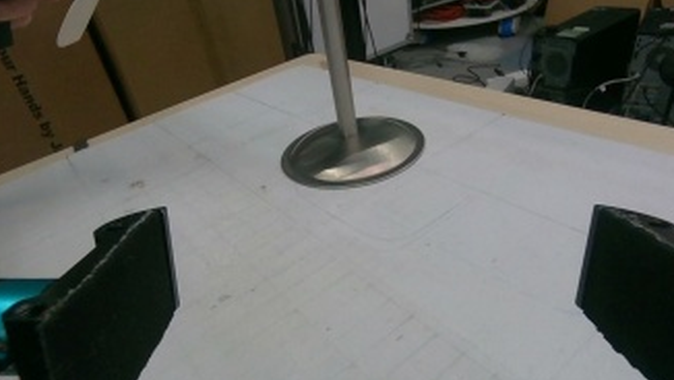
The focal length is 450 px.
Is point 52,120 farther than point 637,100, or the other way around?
point 52,120

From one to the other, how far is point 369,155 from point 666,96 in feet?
5.04

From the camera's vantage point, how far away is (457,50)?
9.381 ft

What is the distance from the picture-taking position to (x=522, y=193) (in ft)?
1.17

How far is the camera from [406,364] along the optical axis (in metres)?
0.24

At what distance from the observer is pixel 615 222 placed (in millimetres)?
83

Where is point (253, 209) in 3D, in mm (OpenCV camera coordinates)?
(-75, 18, 402)

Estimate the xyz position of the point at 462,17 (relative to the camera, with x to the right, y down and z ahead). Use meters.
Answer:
(0.830, -1.145, 3.043)

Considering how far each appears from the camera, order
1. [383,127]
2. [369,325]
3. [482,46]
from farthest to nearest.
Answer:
[482,46] → [383,127] → [369,325]

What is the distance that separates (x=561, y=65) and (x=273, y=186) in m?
1.52

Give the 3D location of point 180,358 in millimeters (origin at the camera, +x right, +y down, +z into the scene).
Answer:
(-96, 104, 270)

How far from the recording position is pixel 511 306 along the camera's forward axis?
0.26 metres

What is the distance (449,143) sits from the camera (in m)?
0.45

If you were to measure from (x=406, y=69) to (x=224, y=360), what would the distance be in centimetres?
265.7

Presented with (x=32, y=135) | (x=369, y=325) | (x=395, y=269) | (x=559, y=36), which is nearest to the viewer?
(x=369, y=325)

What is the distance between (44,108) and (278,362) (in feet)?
6.33

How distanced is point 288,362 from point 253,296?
0.213 ft

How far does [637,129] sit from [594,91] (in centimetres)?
143.4

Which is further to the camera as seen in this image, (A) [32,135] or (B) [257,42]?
(B) [257,42]

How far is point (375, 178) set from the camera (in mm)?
407

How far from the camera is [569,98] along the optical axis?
164.5 centimetres

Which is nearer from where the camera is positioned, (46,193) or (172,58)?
(46,193)

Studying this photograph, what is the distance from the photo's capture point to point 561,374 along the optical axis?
222 mm
